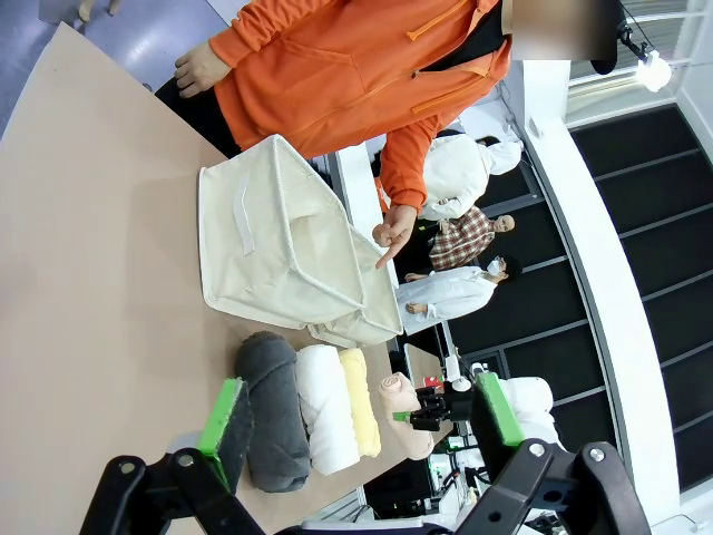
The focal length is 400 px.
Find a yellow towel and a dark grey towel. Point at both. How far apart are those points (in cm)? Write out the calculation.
Yellow towel: at (368, 424), depth ≈ 73.6 cm
Dark grey towel: at (279, 451), depth ≈ 44.9 cm
Gap in the image plane ≈ 13.7 cm
Depth gap = 73.6 − 44.9 = 28.7 cm
Distance = √(gap in the image plane² + depth gap²) = √(13.7² + 28.7²) = 31.8 cm
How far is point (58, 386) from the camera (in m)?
0.261
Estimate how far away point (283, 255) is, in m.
0.471
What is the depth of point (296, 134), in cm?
71.2
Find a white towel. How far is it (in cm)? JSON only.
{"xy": [325, 406], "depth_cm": 61.9}
